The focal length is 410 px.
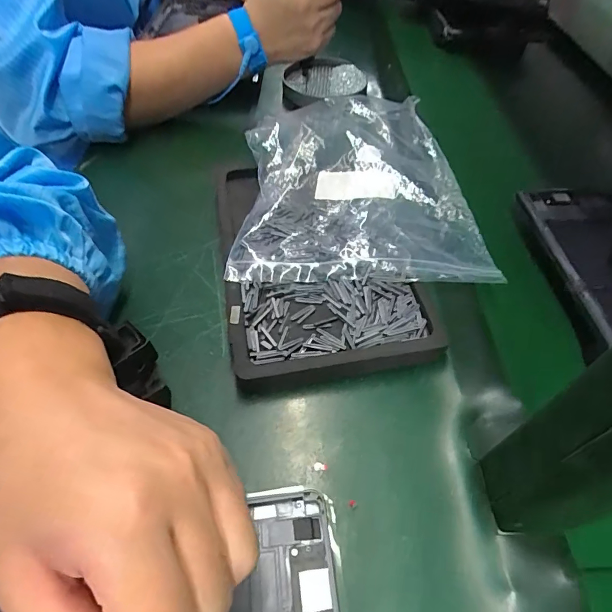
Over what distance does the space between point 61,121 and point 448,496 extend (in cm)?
48.8

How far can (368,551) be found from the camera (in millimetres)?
229

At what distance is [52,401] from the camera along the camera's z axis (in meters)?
0.156

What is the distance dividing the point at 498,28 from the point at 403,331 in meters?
0.683

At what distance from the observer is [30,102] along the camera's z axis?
41.4cm

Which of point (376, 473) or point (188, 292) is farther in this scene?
point (188, 292)

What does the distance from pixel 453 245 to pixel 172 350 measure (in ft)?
0.845

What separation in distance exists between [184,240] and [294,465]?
227mm

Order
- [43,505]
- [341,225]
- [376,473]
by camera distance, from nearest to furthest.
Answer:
[43,505] → [376,473] → [341,225]

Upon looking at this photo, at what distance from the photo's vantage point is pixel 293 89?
1.785ft

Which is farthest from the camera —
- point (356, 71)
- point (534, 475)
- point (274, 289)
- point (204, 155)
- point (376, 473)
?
point (356, 71)

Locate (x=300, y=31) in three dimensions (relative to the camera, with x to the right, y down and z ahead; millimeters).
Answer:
(-6, -286, 438)

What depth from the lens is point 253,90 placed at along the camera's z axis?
52.8 cm

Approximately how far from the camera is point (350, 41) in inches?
22.86

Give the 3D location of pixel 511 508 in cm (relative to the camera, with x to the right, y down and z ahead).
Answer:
(10.7, 10.5, 20.9)

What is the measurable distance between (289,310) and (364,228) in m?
0.097

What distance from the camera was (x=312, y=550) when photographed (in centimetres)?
20.8

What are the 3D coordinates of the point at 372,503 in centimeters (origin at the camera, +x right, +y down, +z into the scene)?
(4.0, 11.9, 24.5)

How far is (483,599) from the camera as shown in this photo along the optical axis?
21.2 cm

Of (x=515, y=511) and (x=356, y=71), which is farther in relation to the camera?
(x=356, y=71)

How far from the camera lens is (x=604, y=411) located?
0.147 meters

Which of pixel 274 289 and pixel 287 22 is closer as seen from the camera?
pixel 274 289

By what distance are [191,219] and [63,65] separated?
18.6 cm
